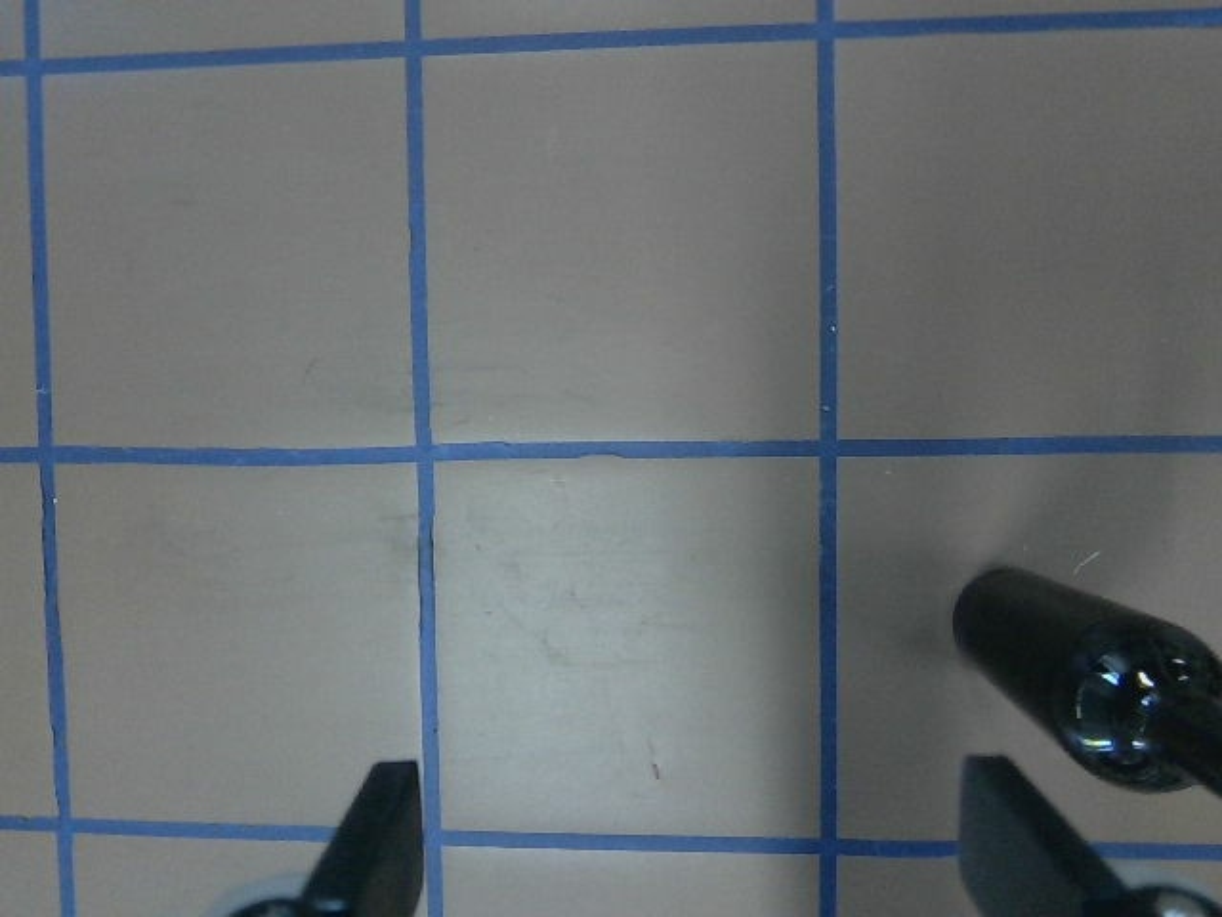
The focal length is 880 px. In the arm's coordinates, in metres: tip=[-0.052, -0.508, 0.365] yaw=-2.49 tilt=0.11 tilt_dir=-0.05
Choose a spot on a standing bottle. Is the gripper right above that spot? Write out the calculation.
Standing bottle: pixel (1098, 669)
Where the gripper would land: (687, 535)
Error right in the picture ≈ 0.166 m
Error up in the picture ≈ -0.036 m
Picture right, in the arm's axes = (cos(yaw), sin(yaw)) = (cos(-2.49), sin(-2.49)) = (-0.795, -0.606)
Picture up, in the arm's axes = (-sin(yaw), cos(yaw)) = (0.606, -0.795)
Move = error right × picture right + error up × picture up = 0.166 × (-0.795, -0.606) + (-0.036) × (0.606, -0.795) = (-0.154, -0.072) m
New position = tip + move = (-0.052, -0.508) + (-0.154, -0.072) = (-0.206, -0.580) m
Distance to move = √((-0.154)² + (-0.072)²) = 0.170 m
Lined up (within 0.02 m)? 0.170 ≥ 0.02, so no
